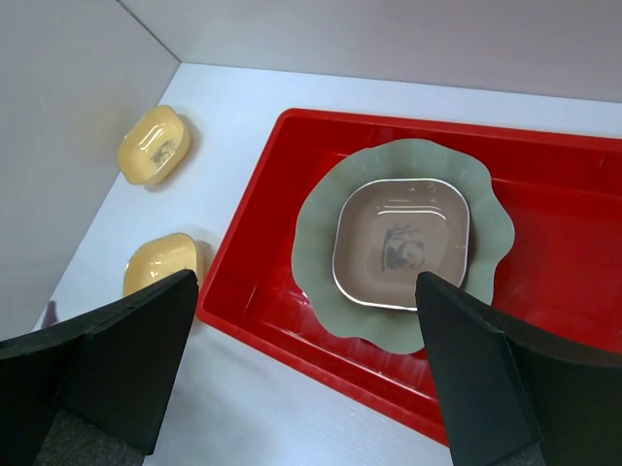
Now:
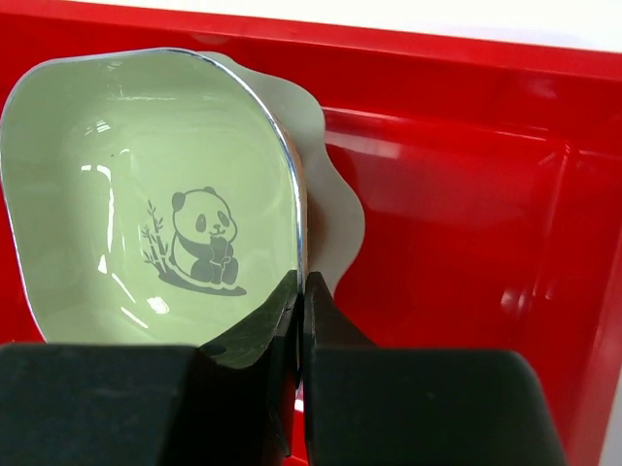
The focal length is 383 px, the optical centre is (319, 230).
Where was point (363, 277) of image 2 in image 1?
[505, 283]
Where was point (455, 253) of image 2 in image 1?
[573, 271]
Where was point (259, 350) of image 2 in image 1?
on the gripper
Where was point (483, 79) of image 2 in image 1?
[592, 157]
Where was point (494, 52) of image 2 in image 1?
[599, 142]
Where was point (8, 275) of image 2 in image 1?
[255, 266]
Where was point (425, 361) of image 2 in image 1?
on the gripper
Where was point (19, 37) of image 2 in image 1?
[302, 130]
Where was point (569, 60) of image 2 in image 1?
out of view
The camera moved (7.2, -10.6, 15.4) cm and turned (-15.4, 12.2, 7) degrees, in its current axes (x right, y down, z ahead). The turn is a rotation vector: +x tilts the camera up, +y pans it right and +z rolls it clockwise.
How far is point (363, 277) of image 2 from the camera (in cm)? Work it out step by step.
Same point in image 1: (505, 283)
Lens distortion: small
Without the rotation = (505, 283) rotated by (15.4, -12.2, -7) degrees = (412, 162)
Parallax in y = 162 - 277 = -115 px
Pixels from centre = 162 - 230 = -68 px
Depth = (focal length × move down - pixels from centre × move ahead) / parallax = (383 × (-10.6) - (-68) × 15.4) / (-115) = (-4059.8 - (-1047.2)) / (-115) = -3012.6 / (-115) = 26.2 cm
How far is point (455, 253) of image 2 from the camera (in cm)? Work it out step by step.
Same point in image 1: (573, 271)
Lens distortion: small
Without the rotation = (573, 271) rotated by (15.4, -12.2, -7) degrees = (468, 144)
Parallax in y = 144 - 253 = -109 px
Pixels from centre = 144 - 230 = -86 px
Depth = (focal length × move down - pixels from centre × move ahead) / parallax = (383 × (-10.6) - (-86) × 15.4) / (-109) = (-4059.8 - (-1324.4)) / (-109) = -2735.4 / (-109) = 25.1 cm
